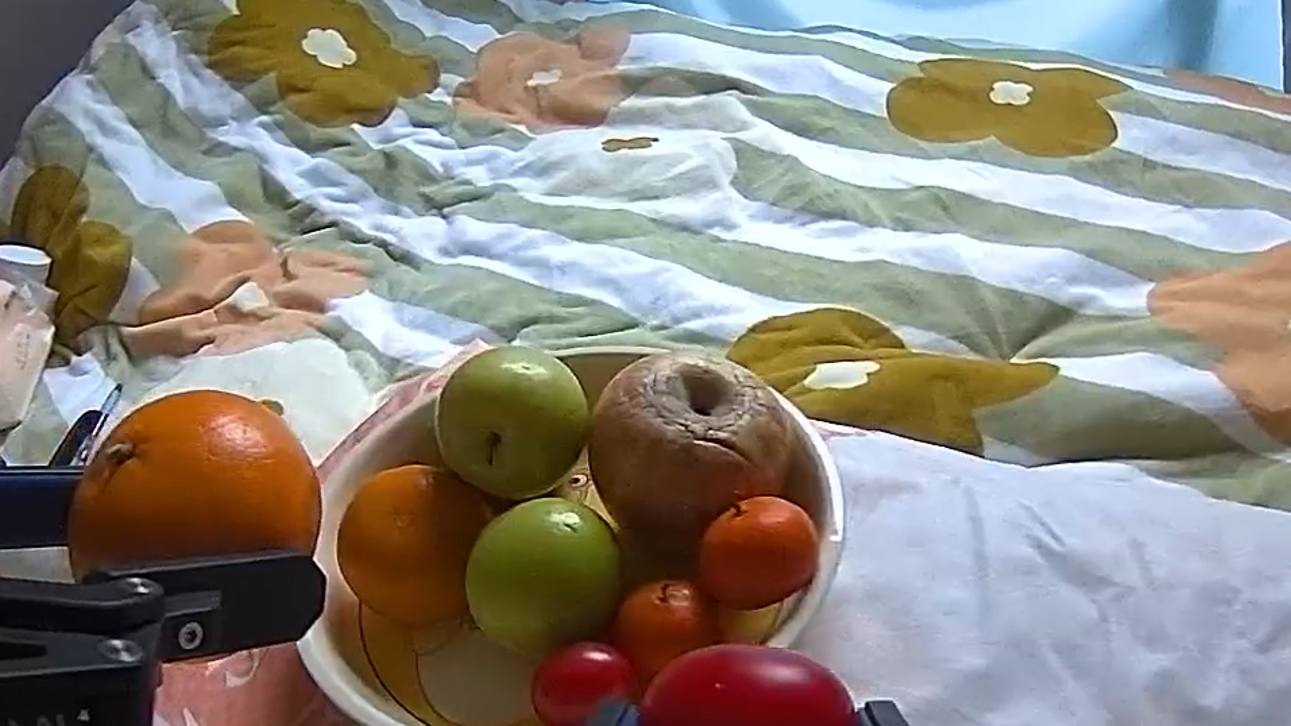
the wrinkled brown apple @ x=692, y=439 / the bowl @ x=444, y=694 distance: 12.2 centimetres
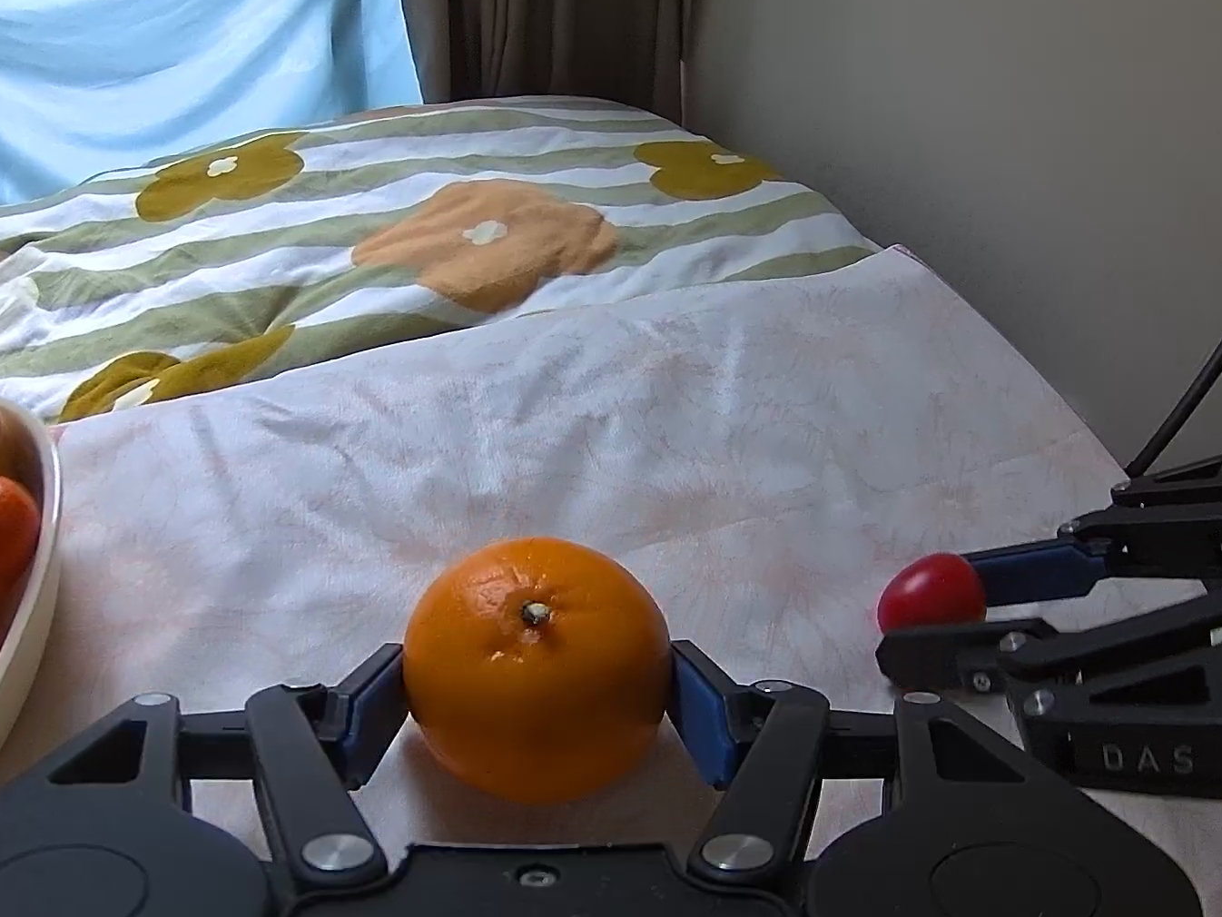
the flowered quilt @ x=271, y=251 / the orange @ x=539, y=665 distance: 72.6 centimetres
